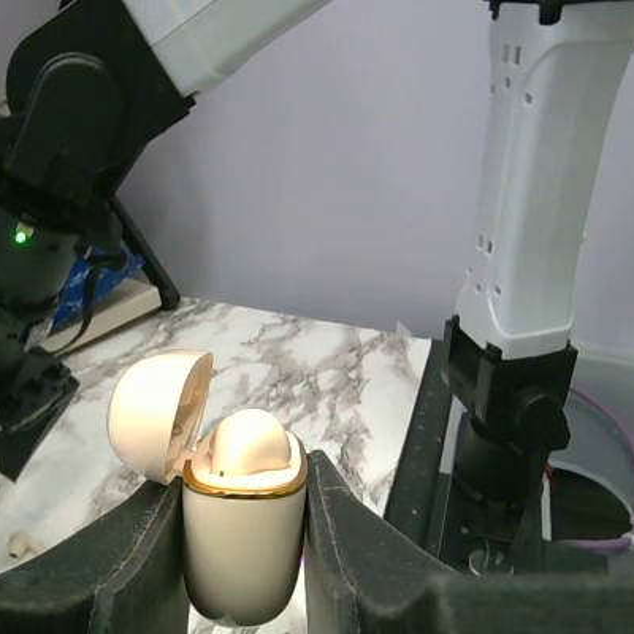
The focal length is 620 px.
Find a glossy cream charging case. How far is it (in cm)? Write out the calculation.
Pixel: (243, 474)
Opposite edges: (160, 355), (287, 601)
Apparent span = √((287 - 160)² + (601 - 355)²) = 277 px
True span ≈ 5.1 cm
Distance from the camera = focal length × true span / apparent span = 620 × 5.1 / 277 = 11.4 cm
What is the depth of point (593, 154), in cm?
32.5
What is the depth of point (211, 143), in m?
0.737
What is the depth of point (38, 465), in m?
0.507
